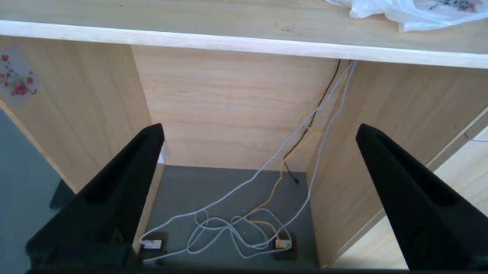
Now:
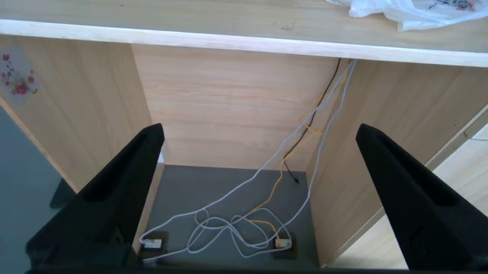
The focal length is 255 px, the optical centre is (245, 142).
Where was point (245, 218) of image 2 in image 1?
[245, 218]
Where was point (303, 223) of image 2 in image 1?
[303, 224]
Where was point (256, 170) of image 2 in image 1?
[256, 171]
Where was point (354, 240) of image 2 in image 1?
[355, 241]
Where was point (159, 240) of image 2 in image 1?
[159, 241]
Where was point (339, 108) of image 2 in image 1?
[339, 109]
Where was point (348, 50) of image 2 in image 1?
[348, 51]
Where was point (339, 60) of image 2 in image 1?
[339, 61]
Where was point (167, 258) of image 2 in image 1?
[167, 259]
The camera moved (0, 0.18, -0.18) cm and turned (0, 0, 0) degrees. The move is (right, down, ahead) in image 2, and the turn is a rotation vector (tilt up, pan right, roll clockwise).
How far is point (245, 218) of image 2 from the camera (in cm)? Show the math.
In image 1: (245, 218)
Lens distortion: small
Corrected for the turn = (245, 218) rotated by (0, 0, 0) degrees = (245, 218)
Shift in x = 245 − 245 = 0 px, too small to triangulate
Depth by eye ≈ 122.9 cm
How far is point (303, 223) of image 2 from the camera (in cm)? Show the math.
In image 1: (303, 224)
Lens distortion: small
Corrected for the turn = (303, 224) rotated by (0, 0, 0) degrees = (303, 224)
Shift in y = 224 − 223 = 1 px, too small to triangulate
Depth by eye ≈ 123.5 cm
